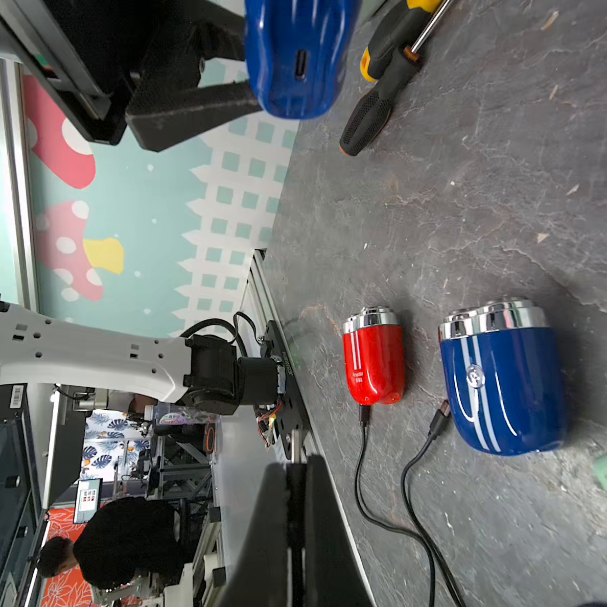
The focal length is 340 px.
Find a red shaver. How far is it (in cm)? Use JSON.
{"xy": [371, 330], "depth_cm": 26.6}
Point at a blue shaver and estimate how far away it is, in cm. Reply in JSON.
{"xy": [500, 360], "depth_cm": 16.4}
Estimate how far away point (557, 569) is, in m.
0.162
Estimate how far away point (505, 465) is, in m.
0.190
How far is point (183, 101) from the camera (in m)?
0.127
